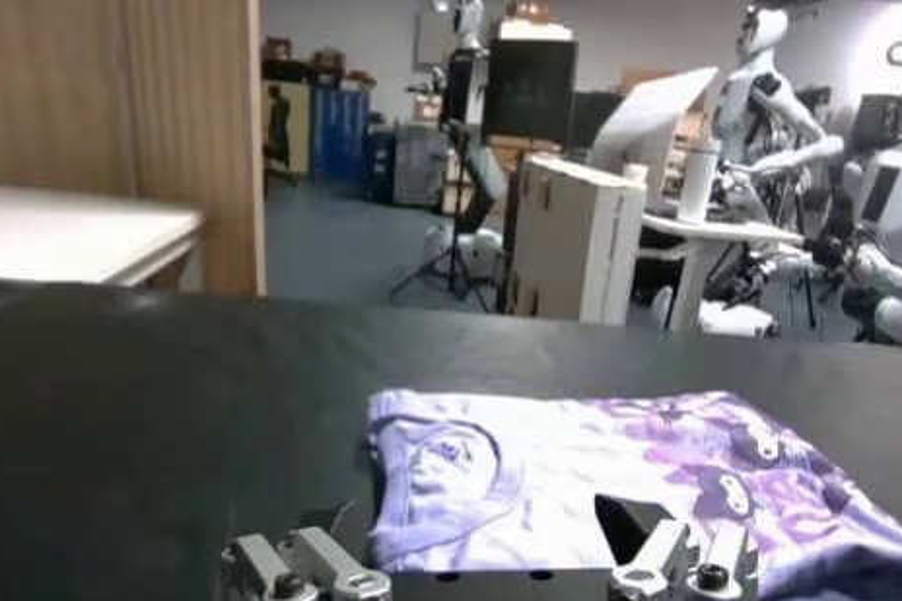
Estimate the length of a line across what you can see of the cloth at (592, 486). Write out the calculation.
True size ≈ 27.5 cm
Edges: (380, 460), (901, 525)
Size in pixels = √((901 - 380)² + (525 - 460)²) = 525 px
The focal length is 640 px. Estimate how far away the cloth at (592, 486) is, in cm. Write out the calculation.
Depth = focal length · true size / size in pixels = 640 · 27.5 / 525 = 33.5 cm
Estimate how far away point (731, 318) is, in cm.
291.9
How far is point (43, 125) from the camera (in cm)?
133.1
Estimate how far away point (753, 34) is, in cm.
273.3
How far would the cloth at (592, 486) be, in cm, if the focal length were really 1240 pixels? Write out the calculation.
Depth = focal length · true size / size in pixels = 1240 · 27.5 / 525 = 65.0 cm
